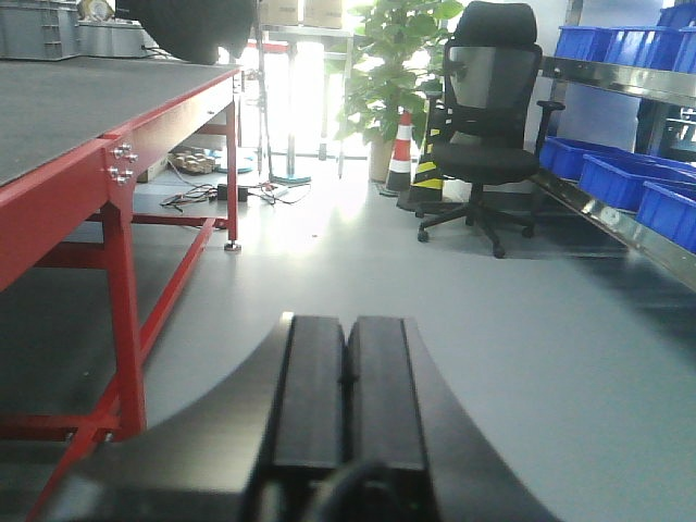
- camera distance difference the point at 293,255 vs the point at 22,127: 1.43 m
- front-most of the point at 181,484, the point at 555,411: the point at 181,484
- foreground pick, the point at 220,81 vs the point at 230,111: the point at 220,81
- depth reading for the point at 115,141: 0.92 m
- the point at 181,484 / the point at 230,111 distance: 2.22 m
